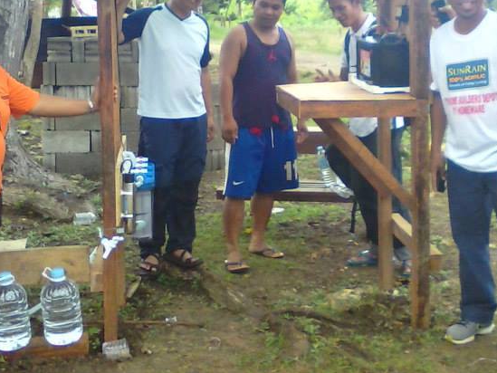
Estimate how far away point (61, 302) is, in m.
3.418
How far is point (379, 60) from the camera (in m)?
3.760
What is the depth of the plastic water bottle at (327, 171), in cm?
550.4
